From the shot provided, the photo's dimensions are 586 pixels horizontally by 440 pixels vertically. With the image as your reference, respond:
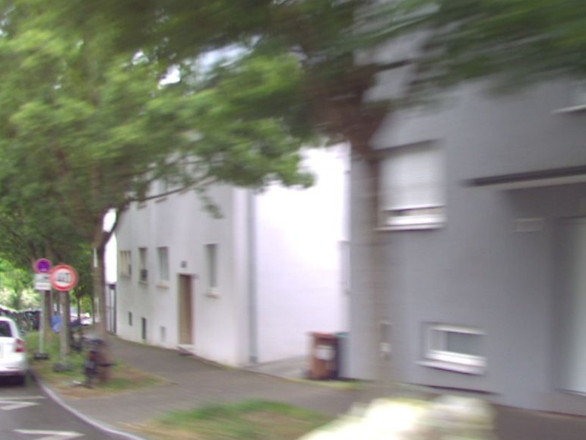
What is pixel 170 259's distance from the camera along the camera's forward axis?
971 inches

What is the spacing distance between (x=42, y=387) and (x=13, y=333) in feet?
4.60

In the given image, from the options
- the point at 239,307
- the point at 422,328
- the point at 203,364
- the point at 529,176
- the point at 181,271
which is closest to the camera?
the point at 529,176

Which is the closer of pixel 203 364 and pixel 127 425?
pixel 127 425

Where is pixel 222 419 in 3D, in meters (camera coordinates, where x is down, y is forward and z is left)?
(2.41, 9.28, 0.87)

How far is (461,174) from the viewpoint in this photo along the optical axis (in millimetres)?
10319

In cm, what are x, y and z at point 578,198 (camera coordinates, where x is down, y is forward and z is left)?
(-24, 858, -327)

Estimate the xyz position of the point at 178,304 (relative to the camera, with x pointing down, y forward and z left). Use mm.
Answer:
(2559, 23635, 3536)

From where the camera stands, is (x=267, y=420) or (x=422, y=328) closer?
(x=267, y=420)

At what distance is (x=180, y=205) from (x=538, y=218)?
609 inches

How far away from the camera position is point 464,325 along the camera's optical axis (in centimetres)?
1028

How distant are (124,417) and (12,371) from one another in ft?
19.3

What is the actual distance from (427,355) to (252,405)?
264 cm

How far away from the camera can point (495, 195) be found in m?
9.77

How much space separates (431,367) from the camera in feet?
34.9

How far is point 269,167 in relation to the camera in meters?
15.4

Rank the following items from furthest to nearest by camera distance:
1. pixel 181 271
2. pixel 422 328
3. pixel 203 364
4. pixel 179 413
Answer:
pixel 181 271, pixel 203 364, pixel 422 328, pixel 179 413

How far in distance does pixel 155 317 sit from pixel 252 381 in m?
13.1

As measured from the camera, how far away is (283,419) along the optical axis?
366 inches

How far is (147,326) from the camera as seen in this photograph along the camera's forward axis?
28.6 metres

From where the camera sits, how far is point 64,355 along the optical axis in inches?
839

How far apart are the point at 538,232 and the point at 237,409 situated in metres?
4.49

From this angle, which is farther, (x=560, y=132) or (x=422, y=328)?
(x=422, y=328)
